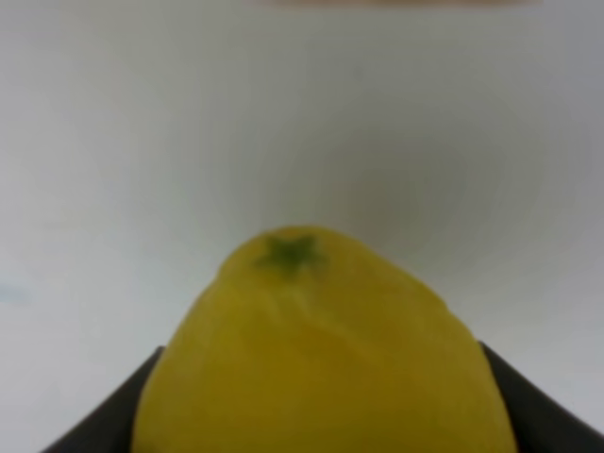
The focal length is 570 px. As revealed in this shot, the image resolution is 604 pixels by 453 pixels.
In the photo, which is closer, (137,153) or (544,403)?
(544,403)

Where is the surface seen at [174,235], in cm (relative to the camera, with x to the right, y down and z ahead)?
(-3.5, 0.1, 15.8)

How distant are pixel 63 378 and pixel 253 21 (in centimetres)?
12.3

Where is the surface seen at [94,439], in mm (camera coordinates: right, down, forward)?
(-30, 30, 84)

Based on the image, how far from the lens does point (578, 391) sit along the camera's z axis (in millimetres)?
172

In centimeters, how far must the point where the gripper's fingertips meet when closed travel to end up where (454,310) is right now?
6.0

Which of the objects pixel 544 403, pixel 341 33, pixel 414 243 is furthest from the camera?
pixel 414 243

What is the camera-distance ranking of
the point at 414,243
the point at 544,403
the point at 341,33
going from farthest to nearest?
the point at 414,243 > the point at 341,33 > the point at 544,403

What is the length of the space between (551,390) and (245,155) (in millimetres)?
115

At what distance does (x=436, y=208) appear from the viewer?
0.497ft

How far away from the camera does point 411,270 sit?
0.159 meters

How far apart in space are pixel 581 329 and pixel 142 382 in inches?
4.94

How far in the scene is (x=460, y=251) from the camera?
156 millimetres

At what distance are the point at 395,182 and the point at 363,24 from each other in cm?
4.0

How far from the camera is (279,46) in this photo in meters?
0.136

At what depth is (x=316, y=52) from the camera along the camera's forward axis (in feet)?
0.446

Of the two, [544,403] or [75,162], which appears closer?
[544,403]

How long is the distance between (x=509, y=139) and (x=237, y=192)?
71 mm

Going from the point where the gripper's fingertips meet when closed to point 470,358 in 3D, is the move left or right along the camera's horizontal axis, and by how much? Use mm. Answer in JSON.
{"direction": "right", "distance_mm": 27}

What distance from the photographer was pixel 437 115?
14.1 cm

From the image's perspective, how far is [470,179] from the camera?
148 millimetres

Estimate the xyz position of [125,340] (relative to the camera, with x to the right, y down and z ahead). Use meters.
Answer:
(-0.053, 0.033, 0.173)

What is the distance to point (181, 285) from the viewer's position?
16.5cm

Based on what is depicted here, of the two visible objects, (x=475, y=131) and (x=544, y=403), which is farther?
(x=475, y=131)

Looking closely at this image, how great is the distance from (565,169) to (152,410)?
0.376 feet

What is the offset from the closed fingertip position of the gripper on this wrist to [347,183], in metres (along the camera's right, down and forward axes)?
(0.008, -0.043, 0.030)

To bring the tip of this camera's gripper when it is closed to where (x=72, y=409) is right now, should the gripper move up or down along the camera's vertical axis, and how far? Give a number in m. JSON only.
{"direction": "down", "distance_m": 0.027}
